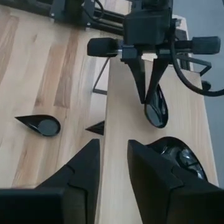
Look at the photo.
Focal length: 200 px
farther target (point (22,86), the glossy black teardrop-shaped mini plate at (156,108)) ... point (22,86)
farther object (point (76,158) | the raised wooden shelf at (188,118)) ... the raised wooden shelf at (188,118)
dist the raised wooden shelf at (188,118) to the glossy black teardrop-shaped mini plate at (156,108) ... 0.085 metres
